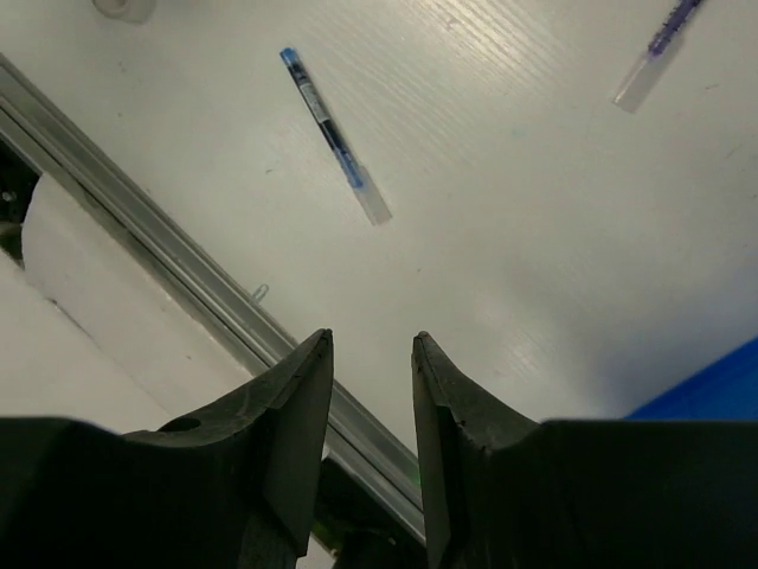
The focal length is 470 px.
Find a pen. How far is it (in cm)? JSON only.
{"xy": [357, 174], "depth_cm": 34.6}
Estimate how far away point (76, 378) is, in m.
0.578
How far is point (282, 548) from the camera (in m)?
0.077
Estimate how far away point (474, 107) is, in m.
0.302
